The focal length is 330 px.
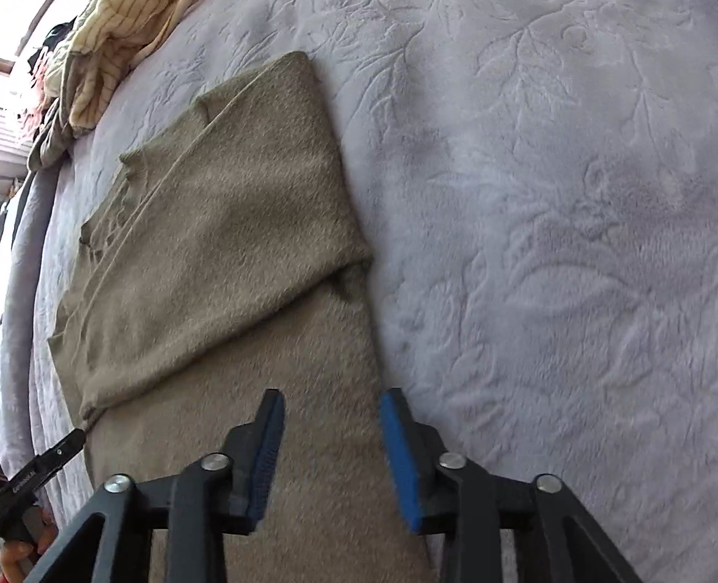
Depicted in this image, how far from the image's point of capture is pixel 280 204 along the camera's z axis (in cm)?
16.2

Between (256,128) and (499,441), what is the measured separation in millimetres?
202

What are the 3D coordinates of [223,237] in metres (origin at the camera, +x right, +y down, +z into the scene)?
(-0.077, -0.032, 0.178)

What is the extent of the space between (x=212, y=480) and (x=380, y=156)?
144 millimetres

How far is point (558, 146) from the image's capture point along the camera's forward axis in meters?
0.10

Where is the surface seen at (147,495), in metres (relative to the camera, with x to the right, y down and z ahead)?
(-0.053, 0.052, 0.060)

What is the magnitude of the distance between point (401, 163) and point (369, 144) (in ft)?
0.07

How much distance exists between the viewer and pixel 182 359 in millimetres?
175

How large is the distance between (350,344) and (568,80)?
0.499 ft

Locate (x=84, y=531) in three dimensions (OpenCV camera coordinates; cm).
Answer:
(-6.2, 5.4, 4.0)

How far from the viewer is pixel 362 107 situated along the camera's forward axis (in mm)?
152

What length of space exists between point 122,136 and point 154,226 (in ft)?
0.56

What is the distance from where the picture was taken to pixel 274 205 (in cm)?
16.4

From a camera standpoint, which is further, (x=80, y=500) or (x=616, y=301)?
(x=80, y=500)

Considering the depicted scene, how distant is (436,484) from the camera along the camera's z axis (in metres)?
0.07

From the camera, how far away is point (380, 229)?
5.67 inches

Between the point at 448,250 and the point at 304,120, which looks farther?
the point at 304,120

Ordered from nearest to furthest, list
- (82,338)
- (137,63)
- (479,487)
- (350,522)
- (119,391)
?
(479,487) → (350,522) → (119,391) → (82,338) → (137,63)

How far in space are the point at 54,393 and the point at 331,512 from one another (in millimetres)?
522

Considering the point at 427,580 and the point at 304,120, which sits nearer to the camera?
the point at 427,580

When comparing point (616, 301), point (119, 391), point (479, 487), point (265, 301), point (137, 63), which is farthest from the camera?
point (137, 63)

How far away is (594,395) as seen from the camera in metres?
0.09

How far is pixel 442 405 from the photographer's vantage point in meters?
0.12
